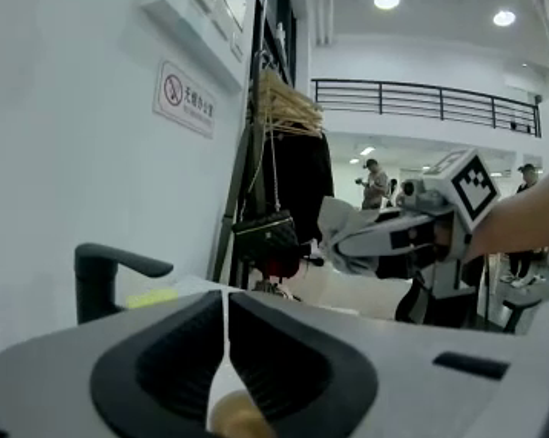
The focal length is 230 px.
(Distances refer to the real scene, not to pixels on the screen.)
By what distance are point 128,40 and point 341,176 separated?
6.20 metres

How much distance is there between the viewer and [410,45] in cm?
449.7

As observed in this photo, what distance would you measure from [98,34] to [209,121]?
0.37m

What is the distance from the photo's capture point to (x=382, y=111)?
5166 millimetres

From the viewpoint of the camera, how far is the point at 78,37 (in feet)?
0.55

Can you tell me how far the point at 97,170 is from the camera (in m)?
0.26

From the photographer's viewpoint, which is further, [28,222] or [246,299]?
[28,222]

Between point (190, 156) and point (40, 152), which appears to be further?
point (190, 156)

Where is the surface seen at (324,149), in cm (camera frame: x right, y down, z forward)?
(29.3, -39.1, 129.1)

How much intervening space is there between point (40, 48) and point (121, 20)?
153 mm

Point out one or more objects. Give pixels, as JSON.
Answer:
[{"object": "bowl", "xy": [243, 420]}]

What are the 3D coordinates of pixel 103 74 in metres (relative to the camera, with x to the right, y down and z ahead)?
(-0.235, -0.200, 0.226)

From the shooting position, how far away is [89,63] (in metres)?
0.20

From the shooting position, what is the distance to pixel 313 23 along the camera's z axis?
4301 millimetres

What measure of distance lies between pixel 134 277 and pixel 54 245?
0.18 meters

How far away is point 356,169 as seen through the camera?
6005 millimetres

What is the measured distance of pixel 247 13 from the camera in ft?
1.99

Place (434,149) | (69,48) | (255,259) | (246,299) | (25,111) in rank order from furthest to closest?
(434,149)
(255,259)
(69,48)
(25,111)
(246,299)
